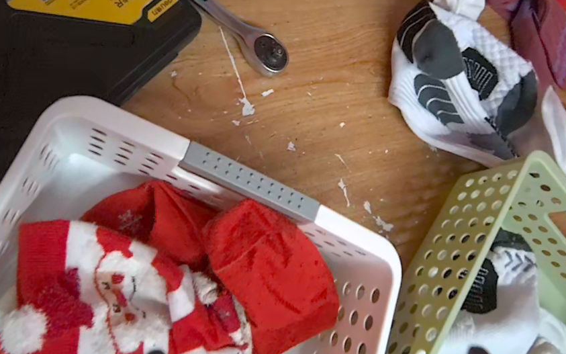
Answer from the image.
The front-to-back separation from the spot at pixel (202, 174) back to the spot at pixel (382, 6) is 154 mm.
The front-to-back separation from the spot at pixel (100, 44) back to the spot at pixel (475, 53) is 122 mm.
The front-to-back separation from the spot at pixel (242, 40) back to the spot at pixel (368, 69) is 56 mm.
